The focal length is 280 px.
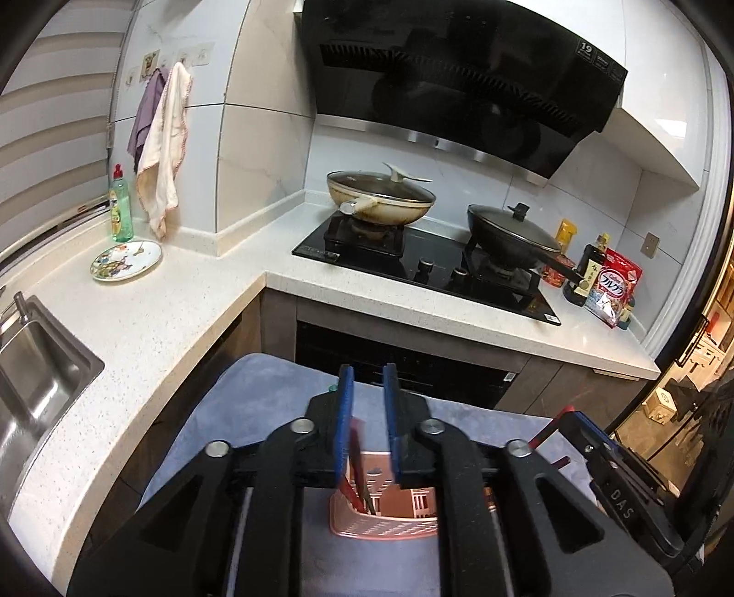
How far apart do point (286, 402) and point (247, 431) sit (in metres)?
0.081

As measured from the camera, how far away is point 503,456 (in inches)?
2.48

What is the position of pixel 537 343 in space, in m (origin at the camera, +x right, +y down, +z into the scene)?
(0.409, 0.109, 0.587)

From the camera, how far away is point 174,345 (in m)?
0.363

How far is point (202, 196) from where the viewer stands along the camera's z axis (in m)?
0.539

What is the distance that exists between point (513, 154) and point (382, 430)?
0.954 metres

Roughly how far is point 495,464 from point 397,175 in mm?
771

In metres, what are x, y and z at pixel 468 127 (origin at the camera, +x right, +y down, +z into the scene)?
(0.337, -0.569, 0.779)

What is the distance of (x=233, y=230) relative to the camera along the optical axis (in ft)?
2.116

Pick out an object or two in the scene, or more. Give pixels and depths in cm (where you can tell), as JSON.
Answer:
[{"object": "pink slotted utensil holder", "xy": [390, 510]}, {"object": "white counter", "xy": [184, 312], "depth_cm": 42.8}, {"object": "cereal bag", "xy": [615, 290]}, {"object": "black pan", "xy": [514, 239], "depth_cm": 66.1}, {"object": "hob", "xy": [427, 267], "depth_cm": 70.2}, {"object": "green soap bottle", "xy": [120, 207]}]

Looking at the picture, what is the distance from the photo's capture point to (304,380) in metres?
0.449

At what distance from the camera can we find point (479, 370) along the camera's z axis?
67.4 cm

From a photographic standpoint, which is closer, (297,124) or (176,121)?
(176,121)

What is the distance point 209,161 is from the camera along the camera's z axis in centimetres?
49.6

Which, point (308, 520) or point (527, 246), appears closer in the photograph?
point (308, 520)

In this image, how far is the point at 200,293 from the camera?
1.585 feet

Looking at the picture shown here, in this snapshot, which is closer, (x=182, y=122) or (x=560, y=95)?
(x=182, y=122)

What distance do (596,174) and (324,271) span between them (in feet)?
3.889
